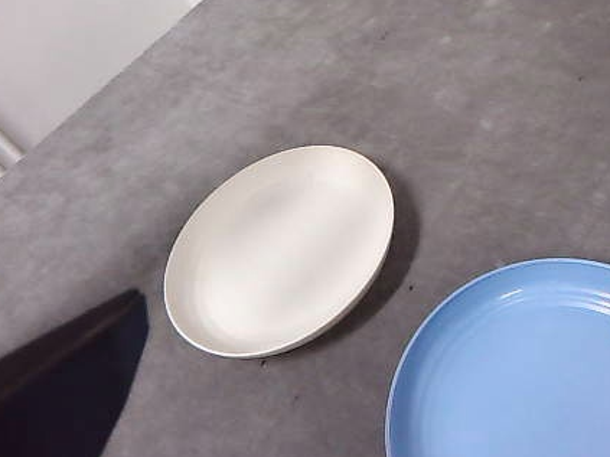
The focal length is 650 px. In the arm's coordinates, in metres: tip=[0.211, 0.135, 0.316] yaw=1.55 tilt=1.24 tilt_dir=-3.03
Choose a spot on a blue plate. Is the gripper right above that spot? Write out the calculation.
Blue plate: at (515, 395)
Where the gripper would land: below the image
Offset right in the image ≈ -0.022 m
Offset up in the image ≈ 0.126 m
Image right, in the arm's axes = (cos(yaw), sin(yaw)) = (cos(1.55), sin(1.55)) = (0.021, 1.000)
Image up, in the arm's axes = (-sin(yaw), cos(yaw)) = (-1.000, 0.021)
Move = offset right × image right + offset up × image up = -0.022 × (0.021, 1.000) + 0.126 × (-1.000, 0.021) = (-0.126, -0.019) m
Target = tip + move = (0.211, 0.135) + (-0.126, -0.019) = (0.085, 0.116) m
Distance to move = √((-0.126)² + (-0.019)²) = 0.127 m
Lined up (within 0.02 m)? 0.127 ≥ 0.02, so no
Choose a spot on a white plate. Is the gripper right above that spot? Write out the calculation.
White plate: at (276, 255)
Where the gripper would land: below the image
Offset right in the image ≈ -0.199 m
Offset up in the image ≈ 0.275 m
Image right, in the arm's axes = (cos(yaw), sin(yaw)) = (cos(1.55), sin(1.55)) = (0.021, 1.000)
Image up, in the arm's axes = (-sin(yaw), cos(yaw)) = (-1.000, 0.021)
Move = offset right × image right + offset up × image up = -0.199 × (0.021, 1.000) + 0.275 × (-1.000, 0.021) = (-0.279, -0.193) m
Target = tip + move = (0.211, 0.135) + (-0.279, -0.193) = (-0.068, -0.058) m
Distance to move = √((-0.279)² + (-0.193)²) = 0.339 m
Lined up (within 0.02 m)? 0.339 ≥ 0.02, so no
